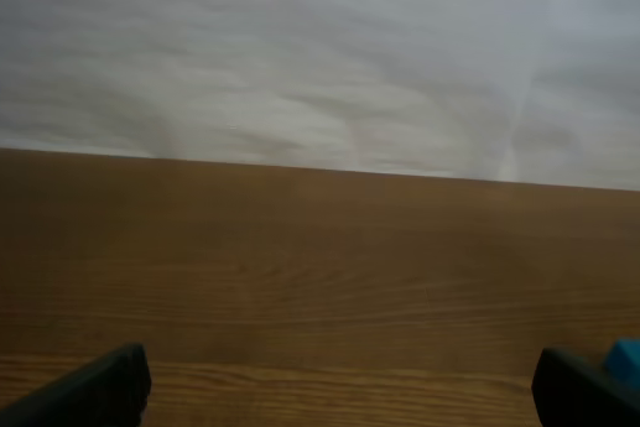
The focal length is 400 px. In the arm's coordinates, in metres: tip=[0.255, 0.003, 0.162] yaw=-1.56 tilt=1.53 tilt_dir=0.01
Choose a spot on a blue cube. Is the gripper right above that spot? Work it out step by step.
Blue cube: at (635, 364)
Going straight down, the gripper lands: below the picture
Error right in the picture ≈ 0.227 m
Error up in the picture ≈ 0.156 m
Picture right, in the arm's axes = (cos(yaw), sin(yaw)) = (cos(-1.56), sin(-1.56)) = (0.011, -1.000)
Picture up, in the arm's axes = (-sin(yaw), cos(yaw)) = (1.000, 0.011)
Move = error right · picture right + error up · picture up = 0.227 · (0.011, -1.000) + 0.156 · (1.000, 0.011) = (0.158, -0.225) m
New position = tip + move = (0.255, 0.003) + (0.158, -0.225) = (0.413, -0.222) m
Length of the move = √(0.158² + (-0.225)²) = 0.275 m
Lined up (within 0.02 m)? 0.275 ≥ 0.02, so no
